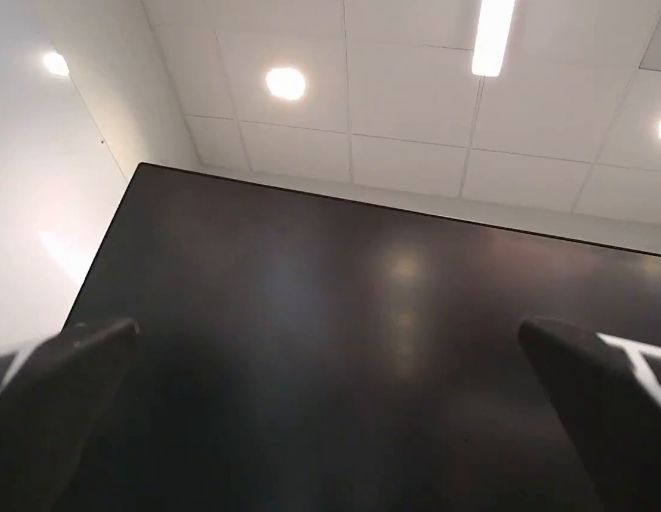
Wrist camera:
In camera coordinates, the point at (182, 139) has a depth of 3.10 m.
Seen from the camera, the point at (372, 366) lies at a depth of 0.35 m.
As for the point at (18, 100) and the point at (511, 374), the farther away is the point at (18, 100).
In camera coordinates, the point at (564, 210) has a depth of 3.07 m.
The point at (354, 20) appears at a camera distance of 2.29 m.
From where the picture was taken, the point at (417, 186) is about 3.16 m away.
A straight line from the point at (372, 366) to the point at (417, 186) would be 2.88 m long.
